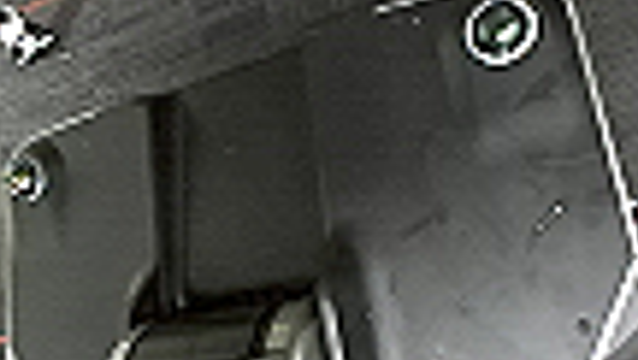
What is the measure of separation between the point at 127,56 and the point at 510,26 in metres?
0.721

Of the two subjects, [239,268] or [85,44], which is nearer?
[239,268]

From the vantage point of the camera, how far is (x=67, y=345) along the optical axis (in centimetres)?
56.1

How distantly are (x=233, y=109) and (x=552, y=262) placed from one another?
1.142 ft

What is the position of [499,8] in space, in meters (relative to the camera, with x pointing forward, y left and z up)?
(0.404, -0.141, 0.134)

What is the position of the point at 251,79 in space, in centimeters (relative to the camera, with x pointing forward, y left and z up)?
(55.8, 7.3, 10.9)

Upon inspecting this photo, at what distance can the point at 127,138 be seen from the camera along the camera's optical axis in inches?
22.20

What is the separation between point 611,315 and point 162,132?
46.1cm

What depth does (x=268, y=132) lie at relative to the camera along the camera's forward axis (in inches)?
20.98

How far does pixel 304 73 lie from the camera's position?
1.734 ft

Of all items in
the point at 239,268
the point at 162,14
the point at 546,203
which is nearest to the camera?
the point at 546,203

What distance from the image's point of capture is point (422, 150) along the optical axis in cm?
42.8

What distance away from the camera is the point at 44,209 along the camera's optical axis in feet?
1.965

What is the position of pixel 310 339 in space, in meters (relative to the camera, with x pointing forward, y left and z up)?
(0.407, 0.007, -0.126)

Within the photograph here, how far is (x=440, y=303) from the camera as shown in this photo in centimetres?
41.0

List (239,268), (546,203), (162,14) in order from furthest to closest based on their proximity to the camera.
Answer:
(162,14) → (239,268) → (546,203)

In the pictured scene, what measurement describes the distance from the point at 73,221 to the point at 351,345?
0.349 metres

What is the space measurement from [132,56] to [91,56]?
0.098m

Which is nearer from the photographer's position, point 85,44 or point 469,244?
point 469,244

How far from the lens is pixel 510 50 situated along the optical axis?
15.90 inches

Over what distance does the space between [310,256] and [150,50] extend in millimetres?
584

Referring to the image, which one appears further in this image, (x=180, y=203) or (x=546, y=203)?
(x=180, y=203)

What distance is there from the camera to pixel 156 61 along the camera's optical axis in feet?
2.935
